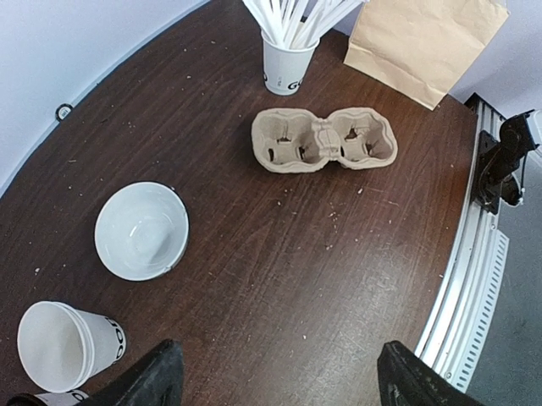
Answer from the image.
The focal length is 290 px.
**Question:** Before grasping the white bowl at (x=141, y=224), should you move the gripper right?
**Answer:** No.

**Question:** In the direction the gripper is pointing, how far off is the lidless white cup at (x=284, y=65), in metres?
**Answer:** Approximately 0.387 metres.

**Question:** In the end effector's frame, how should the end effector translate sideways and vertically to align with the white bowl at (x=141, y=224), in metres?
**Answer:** Move 0.181 metres left and 0.069 metres down.

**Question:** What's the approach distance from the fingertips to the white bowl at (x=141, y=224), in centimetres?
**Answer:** Around 23.9 centimetres forward.

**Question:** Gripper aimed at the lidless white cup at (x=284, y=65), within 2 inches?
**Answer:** No.

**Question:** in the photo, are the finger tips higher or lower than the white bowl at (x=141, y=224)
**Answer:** The finger tips are lower in the photo.

